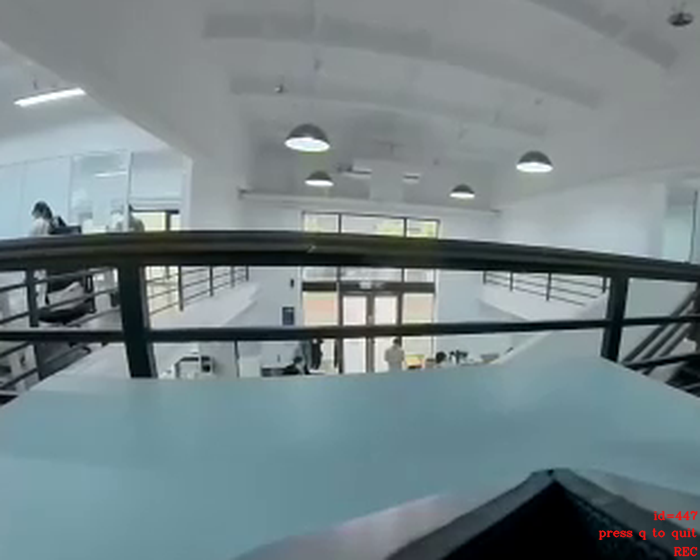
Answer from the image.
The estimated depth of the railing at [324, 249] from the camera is eighty-three centimetres.
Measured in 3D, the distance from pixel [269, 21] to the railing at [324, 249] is four hundred fifty-one centimetres.
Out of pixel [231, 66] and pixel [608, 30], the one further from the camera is pixel [231, 66].
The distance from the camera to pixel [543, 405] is forty-six centimetres.
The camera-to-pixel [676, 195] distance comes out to three hundred sixty-three centimetres.
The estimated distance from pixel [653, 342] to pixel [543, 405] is four hundred centimetres.
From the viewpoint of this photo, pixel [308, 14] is three hundred seventy-nine centimetres away.
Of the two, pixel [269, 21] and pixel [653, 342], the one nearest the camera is pixel [653, 342].
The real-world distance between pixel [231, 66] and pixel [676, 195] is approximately seven hundred twelve centimetres.
